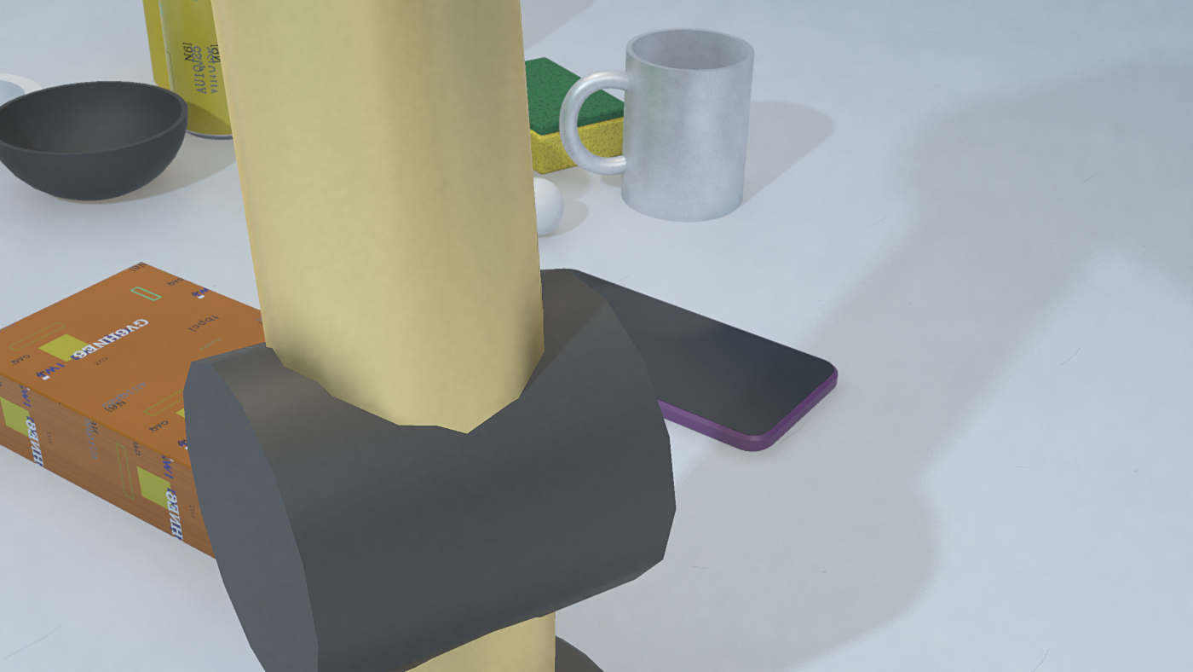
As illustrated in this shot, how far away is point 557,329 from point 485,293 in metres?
0.035

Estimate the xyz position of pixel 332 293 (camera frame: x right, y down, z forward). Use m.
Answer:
(-0.058, -0.009, 0.315)

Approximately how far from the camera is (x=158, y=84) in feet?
3.100

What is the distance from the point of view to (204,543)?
0.535 meters

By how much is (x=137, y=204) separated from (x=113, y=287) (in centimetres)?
17.6

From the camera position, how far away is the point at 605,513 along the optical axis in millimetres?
348

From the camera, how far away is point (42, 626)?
503 mm

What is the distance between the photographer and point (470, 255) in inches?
12.48

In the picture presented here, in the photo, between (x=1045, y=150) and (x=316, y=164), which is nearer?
(x=316, y=164)

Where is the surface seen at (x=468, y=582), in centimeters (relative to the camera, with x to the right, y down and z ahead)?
(-3.0, 5.7, 33.2)

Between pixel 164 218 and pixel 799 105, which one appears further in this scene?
pixel 799 105

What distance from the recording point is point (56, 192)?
2.539ft

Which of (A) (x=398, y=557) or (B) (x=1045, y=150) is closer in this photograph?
(A) (x=398, y=557)

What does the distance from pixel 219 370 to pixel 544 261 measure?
16.66 inches

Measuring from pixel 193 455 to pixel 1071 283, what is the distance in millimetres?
508

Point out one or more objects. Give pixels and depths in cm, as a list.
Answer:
- mug (674, 123): 76.2 cm

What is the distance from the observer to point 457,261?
0.315 m

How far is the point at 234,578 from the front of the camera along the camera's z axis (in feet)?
1.218
